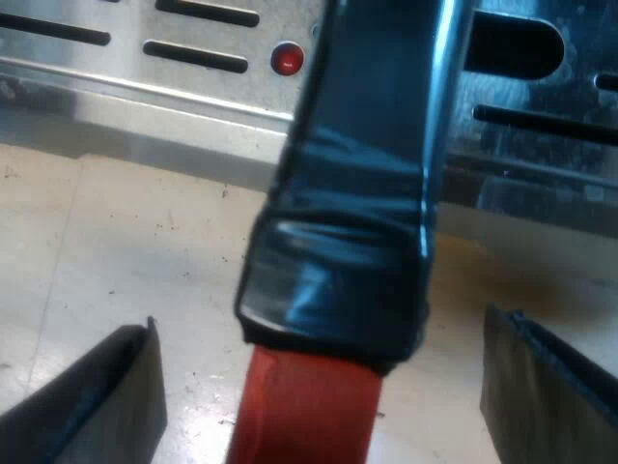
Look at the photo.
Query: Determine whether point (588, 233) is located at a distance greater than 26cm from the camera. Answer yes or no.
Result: No
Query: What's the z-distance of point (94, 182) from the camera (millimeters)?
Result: 259mm
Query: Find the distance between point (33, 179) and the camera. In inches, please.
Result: 10.4in
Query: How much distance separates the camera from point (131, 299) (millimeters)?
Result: 251mm
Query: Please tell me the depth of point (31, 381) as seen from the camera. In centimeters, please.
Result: 25.3cm
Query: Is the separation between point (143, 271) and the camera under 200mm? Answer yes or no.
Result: No
